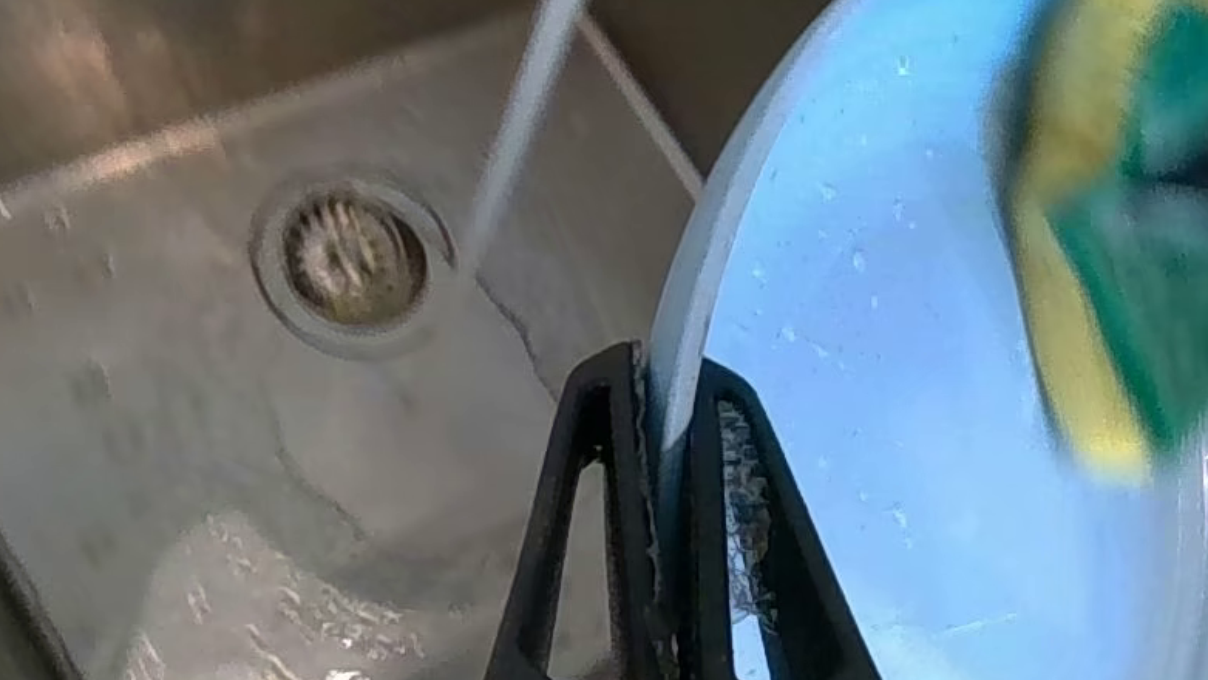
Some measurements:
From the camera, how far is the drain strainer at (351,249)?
Close to 562 millimetres.
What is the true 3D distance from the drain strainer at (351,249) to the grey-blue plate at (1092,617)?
Around 446 millimetres.
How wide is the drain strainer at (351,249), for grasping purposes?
Looks like 100 millimetres.
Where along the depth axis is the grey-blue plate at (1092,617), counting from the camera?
I'd estimate 196 millimetres.
